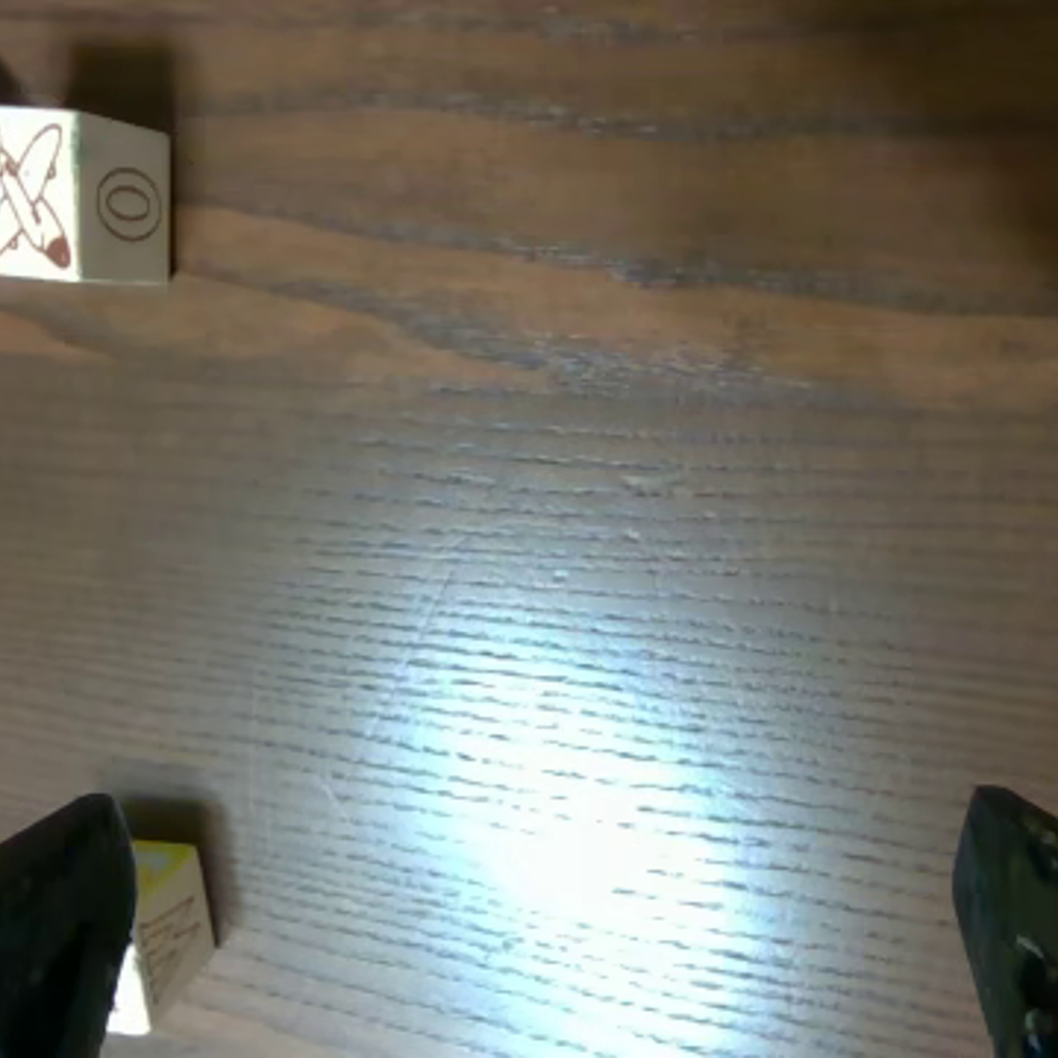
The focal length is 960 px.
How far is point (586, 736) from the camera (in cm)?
20.2
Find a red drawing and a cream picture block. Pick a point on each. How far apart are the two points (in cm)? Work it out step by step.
Red drawing: pixel (22, 218), depth ≈ 17.4 cm
Cream picture block: pixel (54, 171), depth ≈ 17.0 cm
Offset in the image plane ≈ 1.1 cm
Depth offset = 17.4 − 17.0 = 0.4 cm
Total distance = √(offset in the image plane² + depth offset²) = √(1.1² + 0.4²) = 1.2 cm
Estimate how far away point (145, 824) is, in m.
0.238
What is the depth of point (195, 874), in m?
0.233
